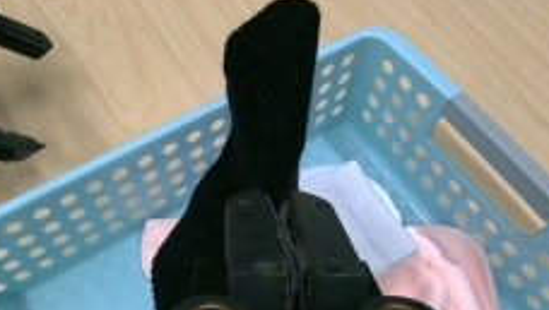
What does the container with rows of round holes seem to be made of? Molded plastic
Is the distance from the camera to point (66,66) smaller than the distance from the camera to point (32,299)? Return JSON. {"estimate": false}
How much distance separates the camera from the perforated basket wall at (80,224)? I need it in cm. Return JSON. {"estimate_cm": 28.3}
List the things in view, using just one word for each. Gripper, sock, basket, fabric, surface
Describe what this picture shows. A black gripper holds a black sock over a light blue perforated basket with pink and white fabric items inside, on a wood-look surface.
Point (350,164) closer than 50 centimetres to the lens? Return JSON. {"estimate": true}
